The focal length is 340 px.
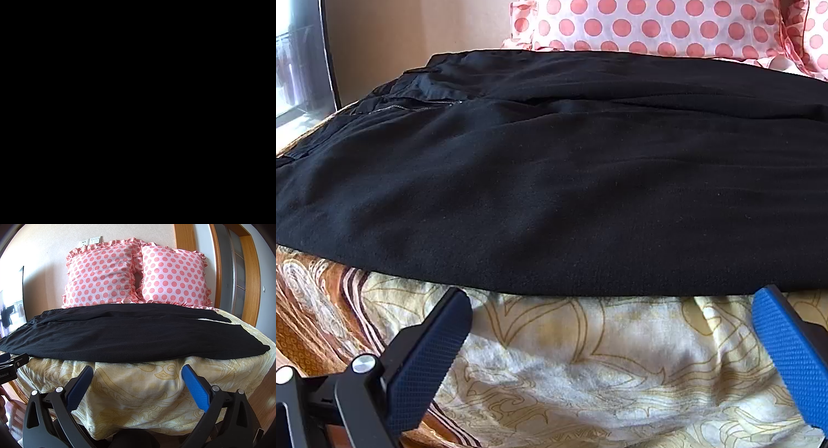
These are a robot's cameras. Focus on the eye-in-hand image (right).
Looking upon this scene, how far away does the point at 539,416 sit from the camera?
127 mm

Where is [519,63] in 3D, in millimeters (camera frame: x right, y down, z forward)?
(-51, -217, 424)

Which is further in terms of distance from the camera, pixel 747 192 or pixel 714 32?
pixel 714 32

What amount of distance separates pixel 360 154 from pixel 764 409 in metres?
0.28

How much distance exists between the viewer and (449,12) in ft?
2.07

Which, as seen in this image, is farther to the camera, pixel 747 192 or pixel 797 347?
pixel 747 192

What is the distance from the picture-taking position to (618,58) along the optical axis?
37.9 centimetres

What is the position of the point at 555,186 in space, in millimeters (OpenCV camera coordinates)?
(2, -19, 169)

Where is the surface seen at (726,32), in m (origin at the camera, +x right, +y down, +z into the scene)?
(0.252, -0.289, 0.396)

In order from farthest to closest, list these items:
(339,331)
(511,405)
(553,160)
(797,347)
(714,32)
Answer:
(714,32) → (553,160) → (339,331) → (511,405) → (797,347)

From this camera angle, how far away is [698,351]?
9.6 centimetres

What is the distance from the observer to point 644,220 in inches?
5.61

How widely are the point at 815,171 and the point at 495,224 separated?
0.631 ft

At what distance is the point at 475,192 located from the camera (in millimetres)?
171

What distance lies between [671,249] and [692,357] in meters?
0.04

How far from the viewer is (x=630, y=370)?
0.335 feet

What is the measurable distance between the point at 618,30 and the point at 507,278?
1.523 feet

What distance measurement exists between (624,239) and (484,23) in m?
0.69

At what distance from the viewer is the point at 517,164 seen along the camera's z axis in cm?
19.2

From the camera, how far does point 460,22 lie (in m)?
0.64

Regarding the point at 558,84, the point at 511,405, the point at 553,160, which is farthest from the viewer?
the point at 558,84

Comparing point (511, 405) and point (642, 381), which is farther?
point (511, 405)

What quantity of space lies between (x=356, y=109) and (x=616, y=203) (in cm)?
35.3
